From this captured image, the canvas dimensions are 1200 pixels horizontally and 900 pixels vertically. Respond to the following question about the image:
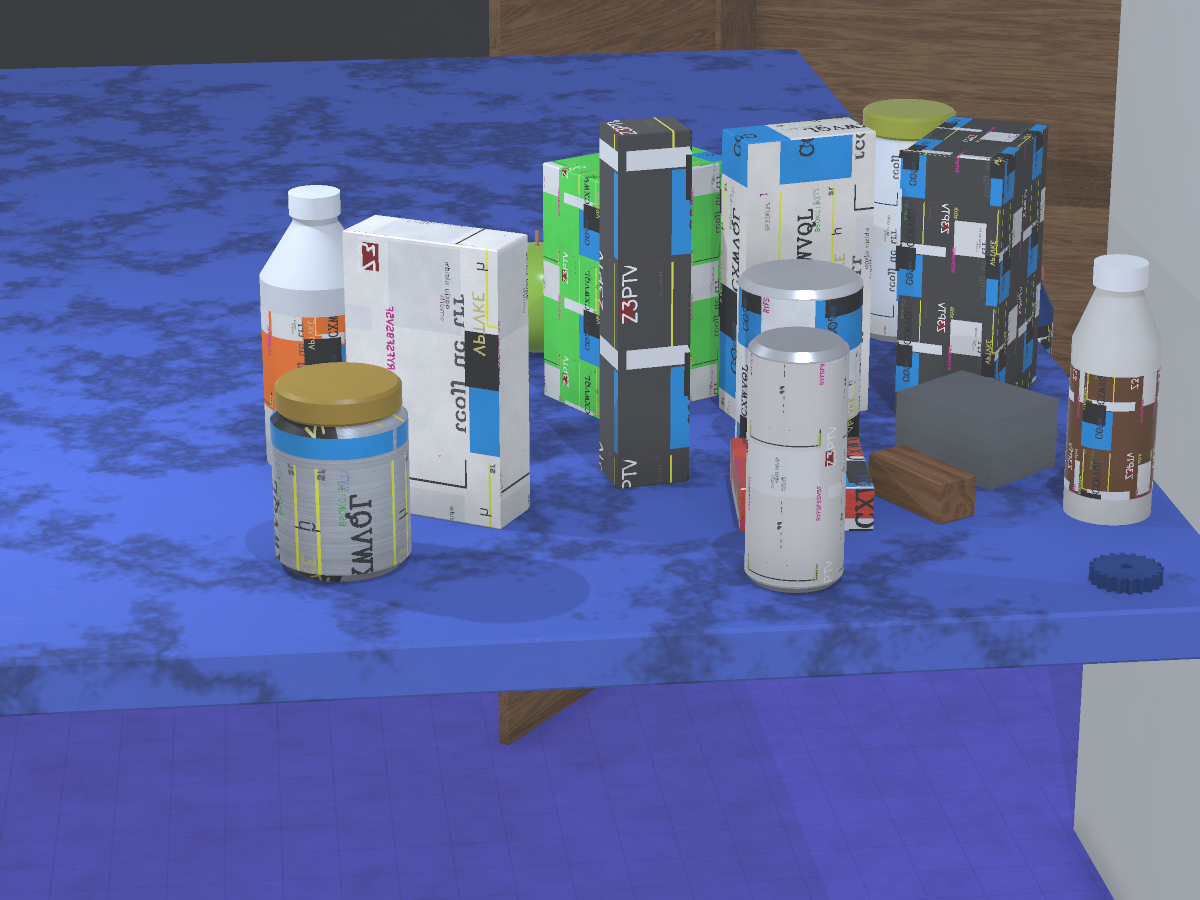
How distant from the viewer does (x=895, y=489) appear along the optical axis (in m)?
1.719

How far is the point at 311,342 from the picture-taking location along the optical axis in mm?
1741

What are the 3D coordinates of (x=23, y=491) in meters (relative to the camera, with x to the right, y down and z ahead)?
(-0.334, 0.024, 1.745)

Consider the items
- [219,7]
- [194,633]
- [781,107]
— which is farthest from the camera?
[219,7]

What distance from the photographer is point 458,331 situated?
65.26 inches

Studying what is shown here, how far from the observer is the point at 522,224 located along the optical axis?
90.10 inches

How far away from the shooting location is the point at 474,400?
1.667m

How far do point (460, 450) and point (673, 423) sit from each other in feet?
0.449

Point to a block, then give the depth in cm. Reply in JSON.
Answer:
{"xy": [979, 426], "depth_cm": 174.0}

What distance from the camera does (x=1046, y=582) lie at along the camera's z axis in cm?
161.2

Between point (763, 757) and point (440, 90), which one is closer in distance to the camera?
point (440, 90)

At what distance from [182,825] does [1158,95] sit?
1284 mm

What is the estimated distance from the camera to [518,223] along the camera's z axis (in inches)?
90.20

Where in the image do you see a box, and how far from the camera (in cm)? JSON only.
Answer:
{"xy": [448, 357], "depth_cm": 166.6}

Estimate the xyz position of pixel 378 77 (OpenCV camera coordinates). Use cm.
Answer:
(-20.3, -34.2, 276.4)

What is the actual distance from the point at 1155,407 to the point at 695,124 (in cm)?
97.2

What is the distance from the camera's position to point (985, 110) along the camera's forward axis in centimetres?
368.2

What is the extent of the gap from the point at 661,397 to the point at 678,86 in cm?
103.7

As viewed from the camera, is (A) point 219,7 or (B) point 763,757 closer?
(B) point 763,757
